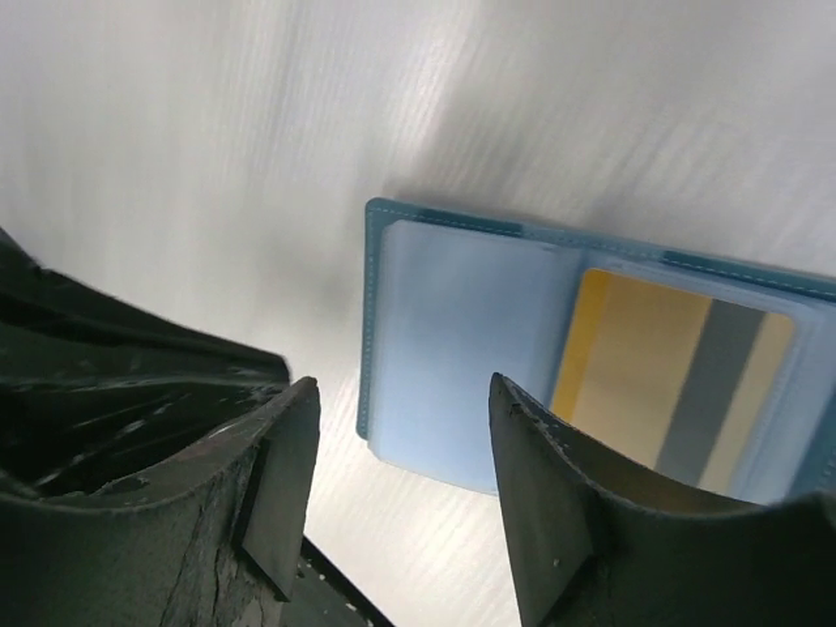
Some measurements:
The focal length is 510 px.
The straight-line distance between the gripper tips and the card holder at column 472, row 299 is 43 mm.
